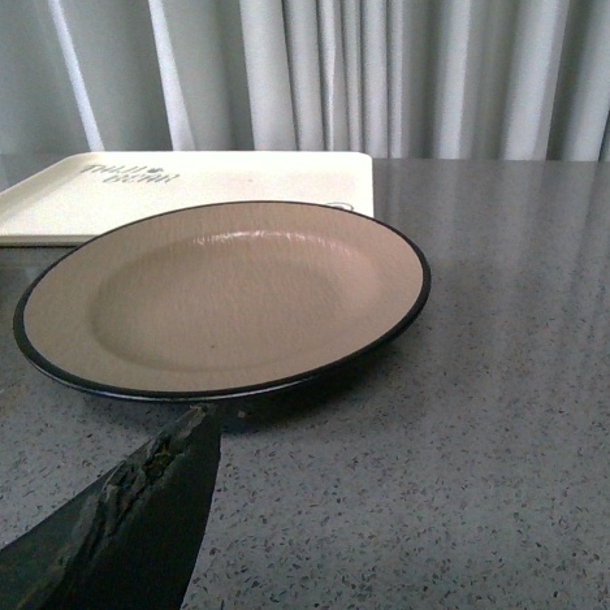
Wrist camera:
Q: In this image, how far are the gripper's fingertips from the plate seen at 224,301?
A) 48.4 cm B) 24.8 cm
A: B
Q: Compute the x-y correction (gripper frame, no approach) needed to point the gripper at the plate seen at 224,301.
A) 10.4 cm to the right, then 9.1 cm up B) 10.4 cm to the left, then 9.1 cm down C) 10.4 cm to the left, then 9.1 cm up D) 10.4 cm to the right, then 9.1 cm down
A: B
